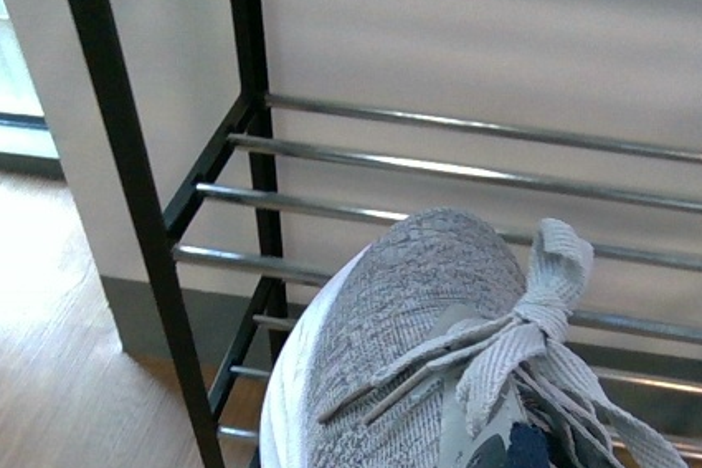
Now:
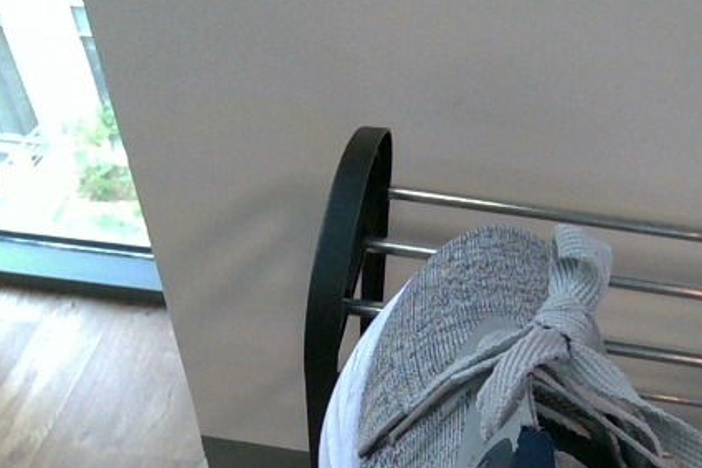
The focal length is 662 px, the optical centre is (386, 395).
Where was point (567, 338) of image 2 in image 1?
moved
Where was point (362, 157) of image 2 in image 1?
moved
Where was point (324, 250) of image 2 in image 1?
moved
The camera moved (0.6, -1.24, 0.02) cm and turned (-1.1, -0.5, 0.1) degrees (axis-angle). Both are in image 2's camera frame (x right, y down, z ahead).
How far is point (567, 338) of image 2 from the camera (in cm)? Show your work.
Same point in image 1: it moved, so can't triangulate
Estimated depth ≈ 13.6 cm
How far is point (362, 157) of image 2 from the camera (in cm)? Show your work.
Same point in image 1: it moved, so can't triangulate
Estimated depth ≈ 31.3 cm
